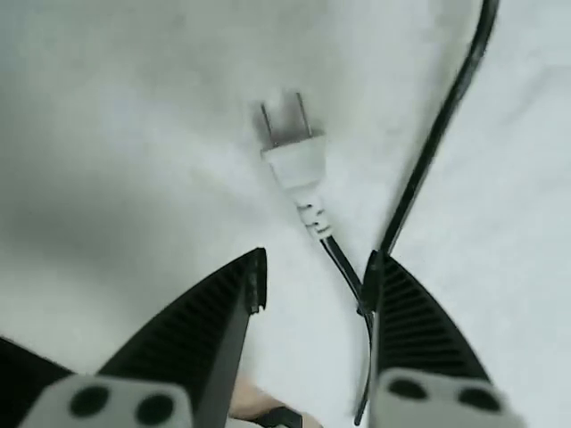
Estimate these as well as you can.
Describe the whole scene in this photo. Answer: A white two-pronged plug on a black cord lies against a pale surface, with another stretch of black cable running up to the right. Two dark, ridged gripper fingers reach in from the bottom, close to the cord. Part of what looks like a person's hand or arm shows at the bottom edge.
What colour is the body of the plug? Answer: White
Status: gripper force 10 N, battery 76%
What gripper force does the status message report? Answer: 10 N
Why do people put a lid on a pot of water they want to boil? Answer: A lid traps heat, so the water boils faster.
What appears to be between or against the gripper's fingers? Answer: A black cable
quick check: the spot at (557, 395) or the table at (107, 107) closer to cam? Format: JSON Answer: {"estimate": "table at (107, 107)"}
